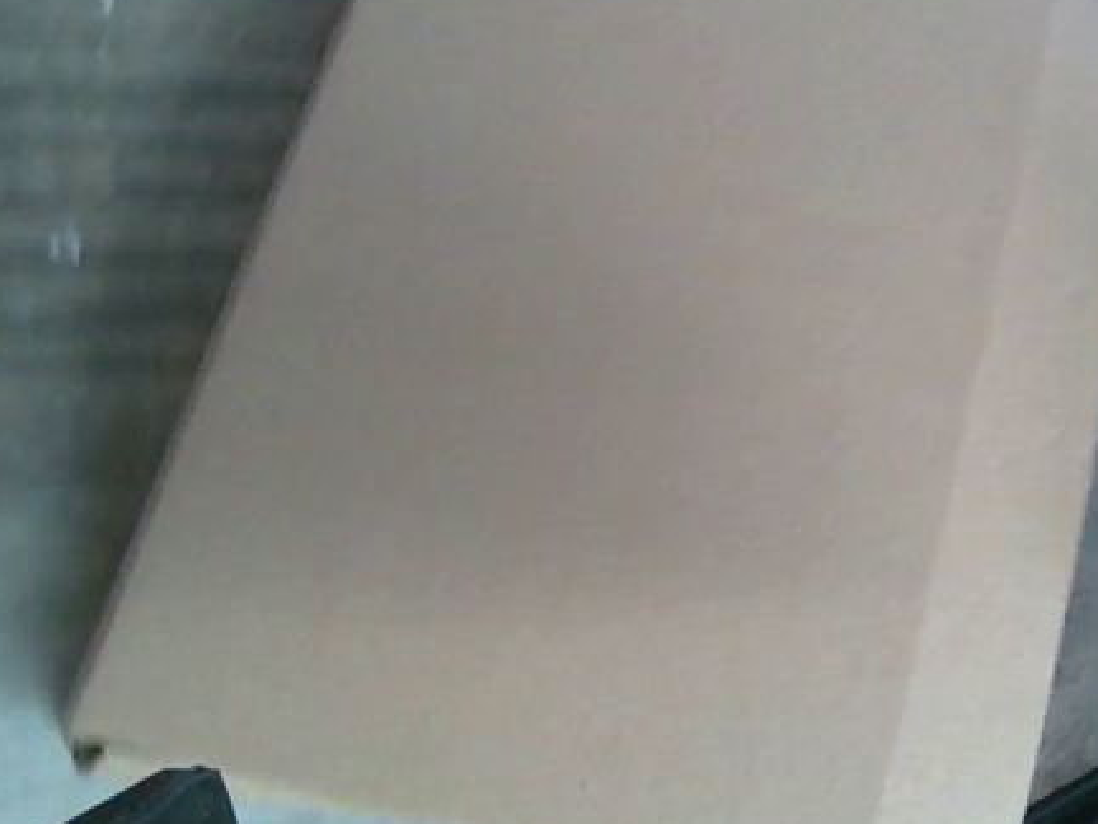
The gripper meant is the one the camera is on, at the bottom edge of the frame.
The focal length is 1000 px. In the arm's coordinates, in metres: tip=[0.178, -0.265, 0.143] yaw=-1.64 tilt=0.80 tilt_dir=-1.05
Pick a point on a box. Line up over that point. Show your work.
Box: pixel (618, 502)
Where the gripper would land: (335, 663)
Gap right in the image ≈ 0.043 m
Gap up in the image ≈ 0.025 m
Image right, in the arm's axes = (cos(yaw), sin(yaw)) = (cos(-1.64), sin(-1.64)) = (-0.069, -0.998)
Image up, in the arm's axes = (-sin(yaw), cos(yaw)) = (0.998, -0.069)
Move = gap right × image right + gap up × image up = 0.043 × (-0.069, -0.998) + 0.025 × (0.998, -0.069) = (0.022, -0.045) m
Goal = tip + move = (0.178, -0.265) + (0.022, -0.045) = (0.200, -0.310) m
Length of the move = √(0.022² + (-0.045)²) = 0.050 m
Lined up before moving (within 0.02 m)? 0.050 ≥ 0.02, so no
